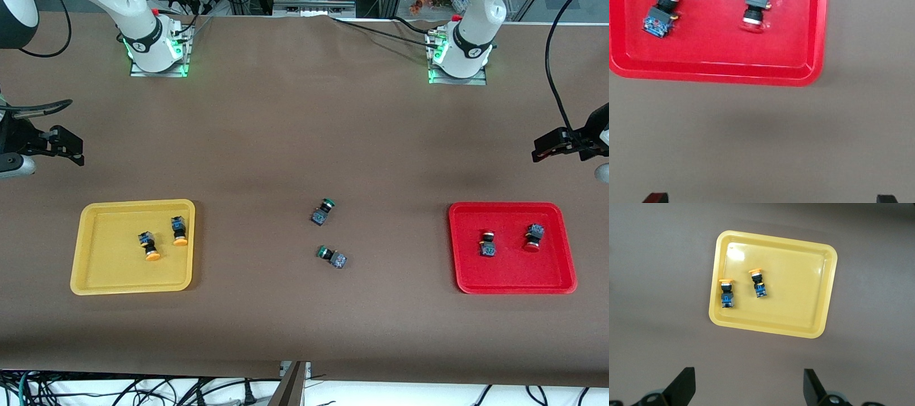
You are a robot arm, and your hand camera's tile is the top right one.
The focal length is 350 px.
Pointing the TCP at the red tray @ [713, 42] means moving it in the image up.
To be in line with the red tray @ [713, 42], the fingertips should slide 12.2 cm left.
Looking down the gripper's axis, the fingertips are behind the red tray @ [713, 42] by 39.9 cm.
